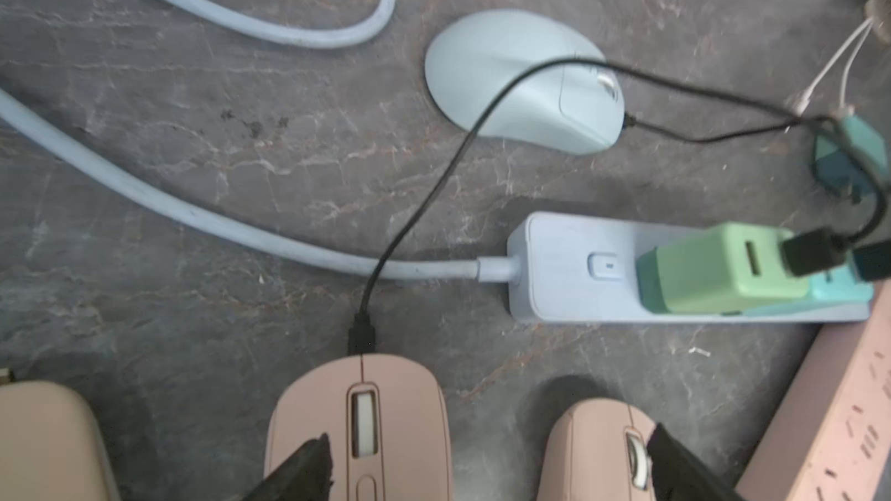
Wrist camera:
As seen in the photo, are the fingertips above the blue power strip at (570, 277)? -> no
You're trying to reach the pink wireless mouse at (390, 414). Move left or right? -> left
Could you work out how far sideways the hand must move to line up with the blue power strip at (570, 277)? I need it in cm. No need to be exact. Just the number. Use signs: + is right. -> 4
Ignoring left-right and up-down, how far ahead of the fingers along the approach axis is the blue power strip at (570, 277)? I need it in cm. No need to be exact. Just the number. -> 7
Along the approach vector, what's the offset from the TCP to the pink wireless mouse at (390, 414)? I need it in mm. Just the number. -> 26
